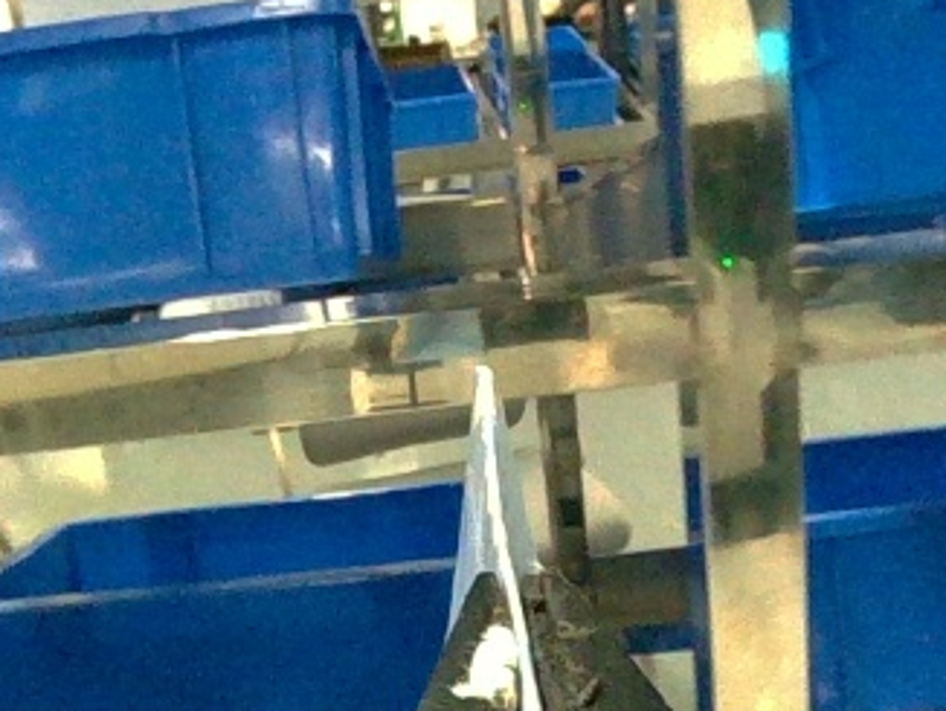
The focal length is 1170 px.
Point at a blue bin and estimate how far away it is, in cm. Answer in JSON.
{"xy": [88, 166], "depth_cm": 70.9}
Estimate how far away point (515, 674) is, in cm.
9.0
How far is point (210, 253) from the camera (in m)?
0.714
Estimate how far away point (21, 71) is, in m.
0.701
